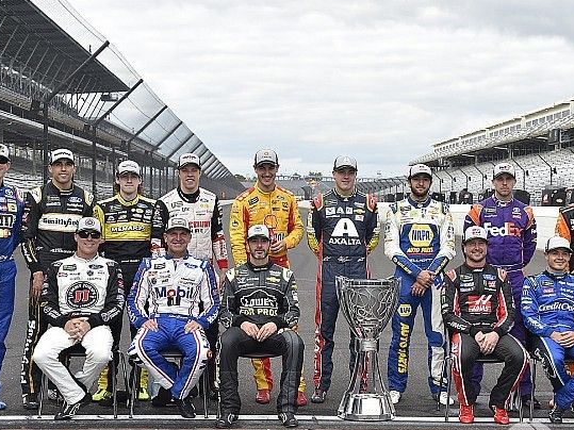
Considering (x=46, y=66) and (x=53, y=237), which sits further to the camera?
(x=46, y=66)

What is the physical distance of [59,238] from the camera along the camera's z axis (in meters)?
6.64

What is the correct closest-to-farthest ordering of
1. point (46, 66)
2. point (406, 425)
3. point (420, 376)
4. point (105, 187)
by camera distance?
point (406, 425) < point (420, 376) < point (46, 66) < point (105, 187)

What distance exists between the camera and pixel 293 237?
272 inches

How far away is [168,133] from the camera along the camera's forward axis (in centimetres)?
3123

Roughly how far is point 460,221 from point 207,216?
27112mm

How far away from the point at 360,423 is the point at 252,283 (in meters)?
1.27

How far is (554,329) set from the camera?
621 cm

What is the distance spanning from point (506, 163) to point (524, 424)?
232 centimetres

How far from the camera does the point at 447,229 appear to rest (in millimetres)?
6825

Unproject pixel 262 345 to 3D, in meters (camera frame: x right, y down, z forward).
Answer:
(-0.17, 0.92, 6.13)

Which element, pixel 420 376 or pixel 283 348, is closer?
pixel 283 348

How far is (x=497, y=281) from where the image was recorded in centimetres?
631

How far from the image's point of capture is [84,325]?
615 centimetres

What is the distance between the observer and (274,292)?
635cm

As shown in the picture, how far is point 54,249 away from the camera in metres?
6.62

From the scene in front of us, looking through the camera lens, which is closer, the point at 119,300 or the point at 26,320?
the point at 119,300

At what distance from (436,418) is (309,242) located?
1.77 m

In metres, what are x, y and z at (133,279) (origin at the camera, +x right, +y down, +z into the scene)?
(-1.17, 0.49, 6.71)

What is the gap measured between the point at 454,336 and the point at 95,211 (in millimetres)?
2917

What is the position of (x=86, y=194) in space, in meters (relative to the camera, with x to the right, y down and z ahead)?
(-1.55, -0.16, 6.81)

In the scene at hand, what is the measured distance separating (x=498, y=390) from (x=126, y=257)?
297 centimetres

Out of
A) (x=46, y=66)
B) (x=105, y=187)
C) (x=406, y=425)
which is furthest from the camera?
(x=105, y=187)
